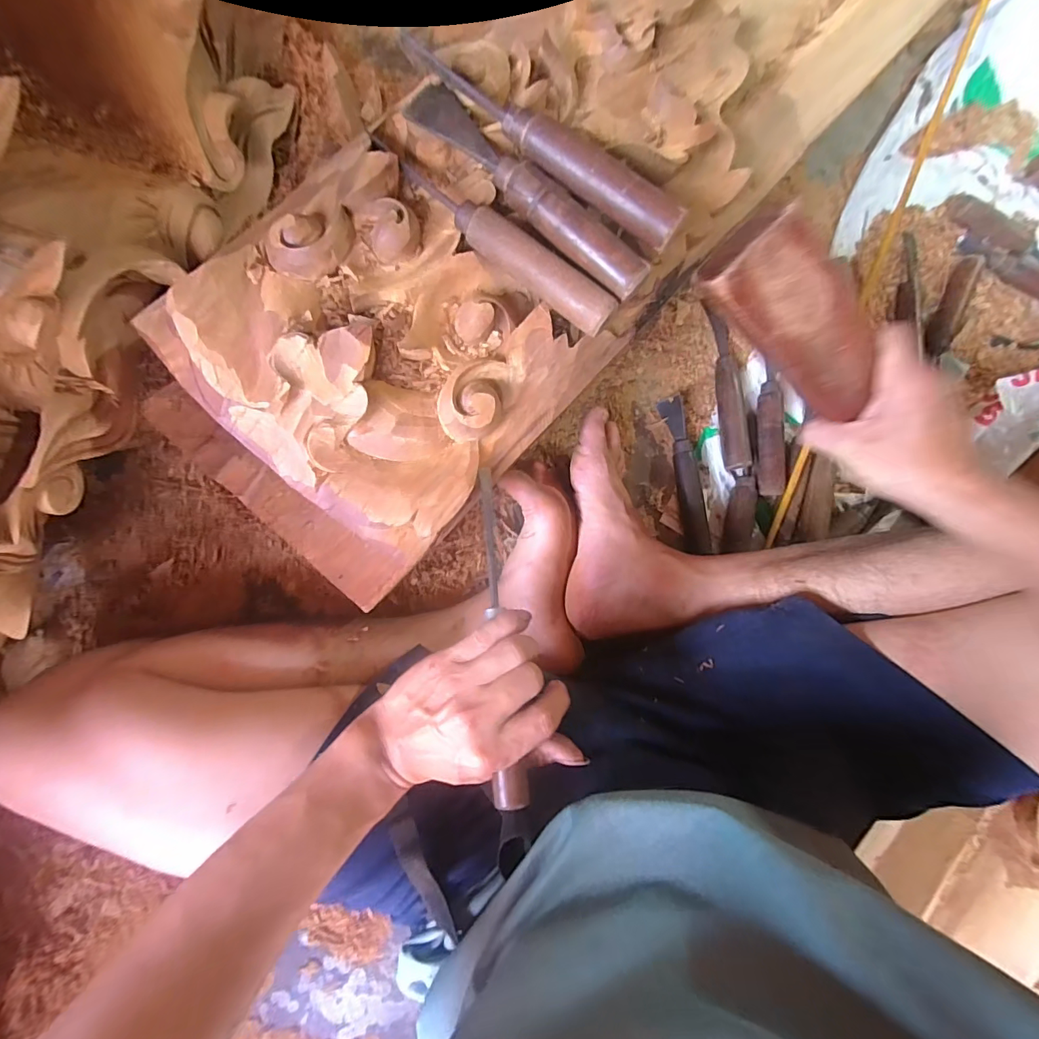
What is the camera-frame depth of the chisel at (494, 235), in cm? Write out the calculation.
Opposite edges: (372, 140), (612, 312)
True size across the view ≈ 19.7 cm
Apparent size = √((612 − 372)² + (312 − 140)²) = 295 px
Focal length ≈ 470 px
Depth = focal length × true size / apparent size = 470 × 19.7 / 295 = 31.4 cm
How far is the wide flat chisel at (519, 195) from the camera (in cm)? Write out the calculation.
Opposite edges: (417, 94), (638, 286)
True size across the view ≈ 19.7 cm
Apparent size = √((638 − 417)² + (286 − 94)²) = 293 px
Depth = focal length × true size / apparent size = 470 × 19.7 / 293 = 31.6 cm
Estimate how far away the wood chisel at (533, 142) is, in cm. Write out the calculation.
Opposite edges: (399, 32), (675, 233)
True size across the view ≈ 23.2 cm
Apparent size = √((675 − 399)² + (233 − 32)²) = 341 px
Depth = focal length × true size / apparent size = 470 × 23.2 / 341 = 32.0 cm
